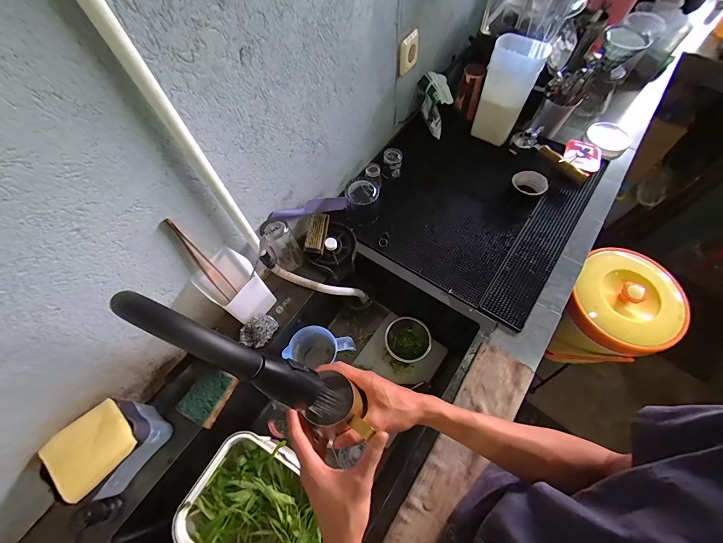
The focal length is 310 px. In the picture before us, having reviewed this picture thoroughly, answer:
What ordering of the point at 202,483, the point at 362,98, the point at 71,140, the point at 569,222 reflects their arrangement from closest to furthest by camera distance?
the point at 71,140, the point at 202,483, the point at 362,98, the point at 569,222

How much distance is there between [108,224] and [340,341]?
1.573 feet

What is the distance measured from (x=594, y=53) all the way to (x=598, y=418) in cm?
147.7

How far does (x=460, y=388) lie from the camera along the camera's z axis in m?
0.610

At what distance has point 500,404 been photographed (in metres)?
0.594

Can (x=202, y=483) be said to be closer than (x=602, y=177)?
Yes

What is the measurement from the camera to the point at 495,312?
2.235 ft

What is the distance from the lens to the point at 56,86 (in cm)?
28.9

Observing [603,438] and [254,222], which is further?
[603,438]

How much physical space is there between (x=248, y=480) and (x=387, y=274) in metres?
0.500

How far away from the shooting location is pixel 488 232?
2.491 feet

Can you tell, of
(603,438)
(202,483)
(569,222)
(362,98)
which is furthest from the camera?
(603,438)

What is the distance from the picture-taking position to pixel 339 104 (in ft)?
2.121

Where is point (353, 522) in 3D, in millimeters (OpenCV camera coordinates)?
(-9, 277, 343)

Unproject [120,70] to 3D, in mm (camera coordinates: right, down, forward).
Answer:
(-248, -207, 319)

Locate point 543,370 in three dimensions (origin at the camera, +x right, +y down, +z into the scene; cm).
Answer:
(78.1, 42.3, 133.4)

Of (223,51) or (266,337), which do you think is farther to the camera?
(266,337)

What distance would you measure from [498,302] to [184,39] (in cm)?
69.7

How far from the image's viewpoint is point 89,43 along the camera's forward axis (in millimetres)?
292

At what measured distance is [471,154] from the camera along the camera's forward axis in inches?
34.65

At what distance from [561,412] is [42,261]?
1851 mm

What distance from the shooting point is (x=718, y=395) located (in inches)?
54.17

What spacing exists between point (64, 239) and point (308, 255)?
1.418ft
